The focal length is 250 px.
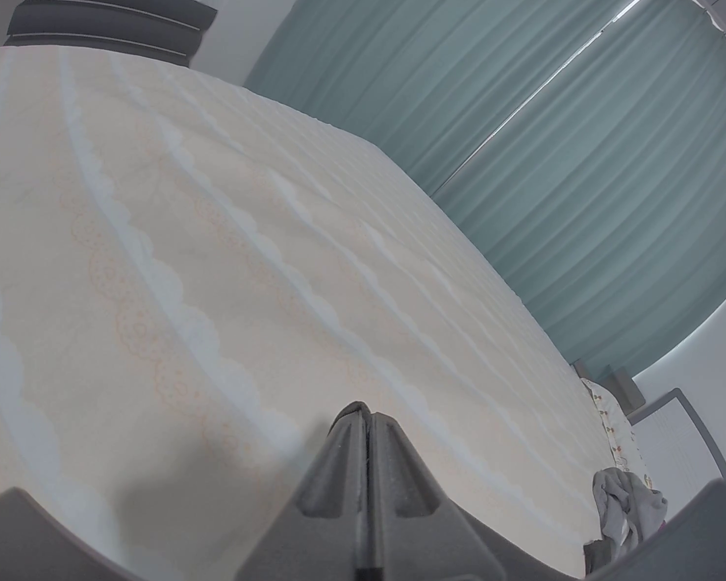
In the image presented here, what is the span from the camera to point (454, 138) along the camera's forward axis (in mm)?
1155

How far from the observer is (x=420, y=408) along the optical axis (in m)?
0.17

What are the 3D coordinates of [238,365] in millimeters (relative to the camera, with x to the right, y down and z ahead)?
(-57, 35, 108)

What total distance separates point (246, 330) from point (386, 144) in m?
1.45

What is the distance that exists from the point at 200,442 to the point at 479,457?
19.7 cm

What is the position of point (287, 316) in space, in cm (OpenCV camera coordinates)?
(-4.4, 1.5, 14.5)

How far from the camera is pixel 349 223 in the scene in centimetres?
28.4

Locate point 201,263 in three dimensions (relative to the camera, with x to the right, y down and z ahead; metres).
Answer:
(-0.089, -0.015, 0.127)

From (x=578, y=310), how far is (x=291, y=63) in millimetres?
2391

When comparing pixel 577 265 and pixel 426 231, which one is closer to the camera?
pixel 426 231

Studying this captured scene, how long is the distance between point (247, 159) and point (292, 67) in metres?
1.81

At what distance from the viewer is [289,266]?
174 millimetres

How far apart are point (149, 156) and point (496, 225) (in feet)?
4.58

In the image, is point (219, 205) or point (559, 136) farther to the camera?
point (559, 136)

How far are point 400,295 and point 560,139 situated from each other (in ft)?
4.55

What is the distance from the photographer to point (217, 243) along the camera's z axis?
0.14m

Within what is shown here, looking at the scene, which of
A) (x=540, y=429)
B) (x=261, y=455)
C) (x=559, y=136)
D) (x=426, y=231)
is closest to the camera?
(x=261, y=455)

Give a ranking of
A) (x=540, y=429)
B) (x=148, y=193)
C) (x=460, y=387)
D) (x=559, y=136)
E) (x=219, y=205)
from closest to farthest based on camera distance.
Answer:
1. (x=148, y=193)
2. (x=219, y=205)
3. (x=460, y=387)
4. (x=540, y=429)
5. (x=559, y=136)

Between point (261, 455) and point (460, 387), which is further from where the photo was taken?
point (460, 387)

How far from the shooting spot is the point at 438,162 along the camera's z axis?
1.23 metres

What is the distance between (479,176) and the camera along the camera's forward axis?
117.4 cm

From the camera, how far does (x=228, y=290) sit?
5.07 inches

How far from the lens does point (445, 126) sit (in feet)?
3.77
